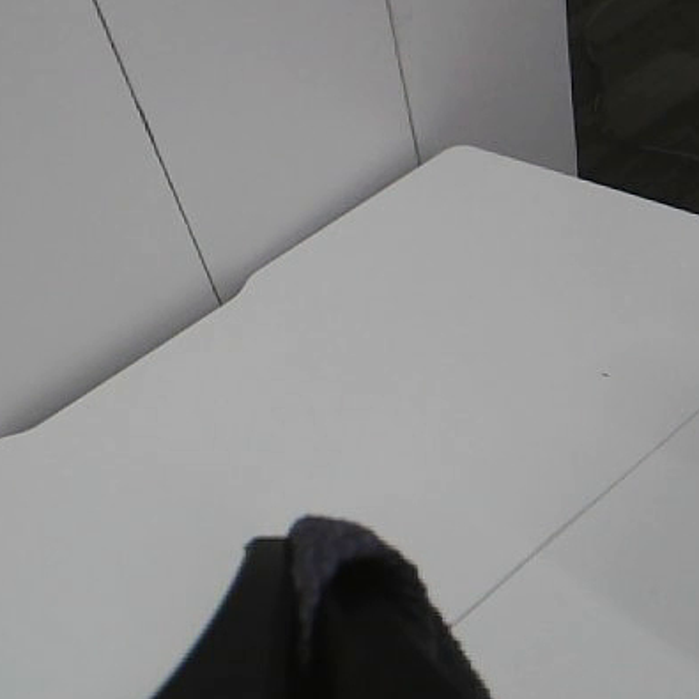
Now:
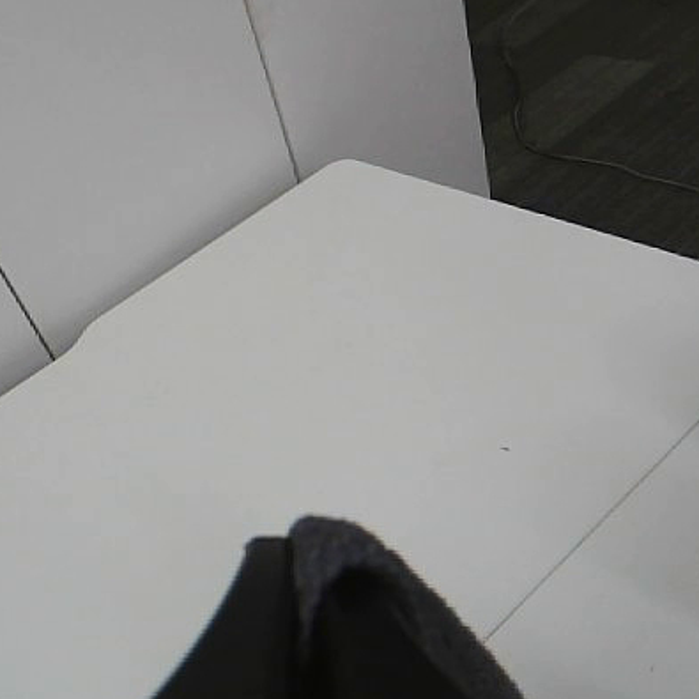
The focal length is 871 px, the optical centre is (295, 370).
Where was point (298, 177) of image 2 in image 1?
[420, 159]
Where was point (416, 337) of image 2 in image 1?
[531, 289]
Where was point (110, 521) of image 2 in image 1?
[291, 419]
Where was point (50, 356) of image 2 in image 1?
[218, 301]
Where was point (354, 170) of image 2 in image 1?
[470, 154]
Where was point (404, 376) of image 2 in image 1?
[522, 318]
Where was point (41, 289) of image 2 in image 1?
[216, 244]
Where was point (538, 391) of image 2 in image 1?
[633, 332]
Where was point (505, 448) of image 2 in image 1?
[606, 372]
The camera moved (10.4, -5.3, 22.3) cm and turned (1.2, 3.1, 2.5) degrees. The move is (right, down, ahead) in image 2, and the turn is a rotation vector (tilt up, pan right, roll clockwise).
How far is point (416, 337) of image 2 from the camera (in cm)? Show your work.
In image 1: (531, 289)
Lens distortion: small
Without the rotation = (531, 289) rotated by (-1.2, -3.1, -2.5) degrees = (477, 299)
Disparity in x = 477 - 416 = 61 px
Pixels from centre = 477 - 295 = 182 px
Depth = (focal length * move right - pixels from centre * move ahead) / disparity = (871 * 10.4 - 182 * 22.3) / 61 = (9058.4 - 4058.6) / 61 = 4999.8 / 61 = 82.0 cm
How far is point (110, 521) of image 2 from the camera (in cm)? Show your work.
In image 1: (291, 419)
Lens distortion: small
Without the rotation = (291, 419) rotated by (-1.2, -3.1, -2.5) degrees = (246, 439)
Disparity in x = 246 - 110 = 136 px
Pixels from centre = 246 - 295 = -49 px
Depth = (focal length * move right - pixels from centre * move ahead) / disparity = (871 * 10.4 - (-49) * 22.3) / 136 = (9058.4 - (-1092.7)) / 136 = 10151.1 / 136 = 74.6 cm
